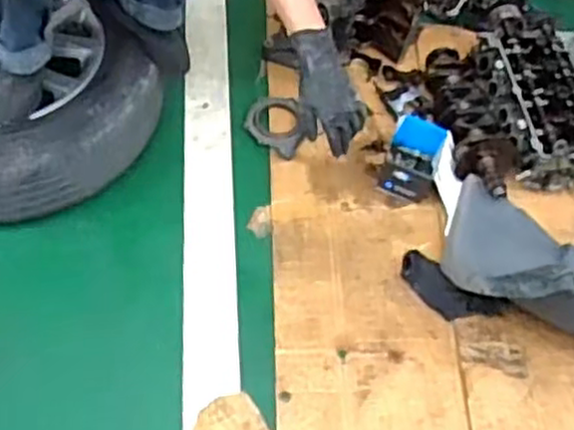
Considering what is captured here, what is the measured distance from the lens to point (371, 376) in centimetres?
139.7

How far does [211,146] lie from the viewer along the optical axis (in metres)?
1.69

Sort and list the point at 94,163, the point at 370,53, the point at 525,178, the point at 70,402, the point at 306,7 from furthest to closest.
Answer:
1. the point at 370,53
2. the point at 525,178
3. the point at 94,163
4. the point at 70,402
5. the point at 306,7

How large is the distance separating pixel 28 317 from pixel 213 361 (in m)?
0.35

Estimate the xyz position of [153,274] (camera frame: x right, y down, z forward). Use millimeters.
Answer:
(-259, 114, 1489)

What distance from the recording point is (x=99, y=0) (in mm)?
1532

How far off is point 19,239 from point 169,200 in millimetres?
300

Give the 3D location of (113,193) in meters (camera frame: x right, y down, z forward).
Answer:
(-0.355, -0.045, 1.551)

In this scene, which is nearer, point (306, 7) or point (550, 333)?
point (306, 7)

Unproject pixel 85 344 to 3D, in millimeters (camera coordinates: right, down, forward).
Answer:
(-365, 234, 1390)

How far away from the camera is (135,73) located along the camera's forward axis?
149.8 cm

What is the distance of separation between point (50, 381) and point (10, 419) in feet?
0.28

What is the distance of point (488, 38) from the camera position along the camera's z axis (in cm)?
185.2

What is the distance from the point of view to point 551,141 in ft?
5.39

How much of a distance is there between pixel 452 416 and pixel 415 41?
926 mm

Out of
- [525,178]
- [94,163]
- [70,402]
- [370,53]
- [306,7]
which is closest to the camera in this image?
[306,7]

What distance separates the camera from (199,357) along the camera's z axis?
1401 millimetres

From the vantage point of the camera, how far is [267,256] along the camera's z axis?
151.8cm

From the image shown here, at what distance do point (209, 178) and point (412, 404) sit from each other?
636 millimetres

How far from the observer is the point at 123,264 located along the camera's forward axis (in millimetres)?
1492

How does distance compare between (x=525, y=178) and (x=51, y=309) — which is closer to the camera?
(x=51, y=309)

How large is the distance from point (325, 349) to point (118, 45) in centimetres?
75.1
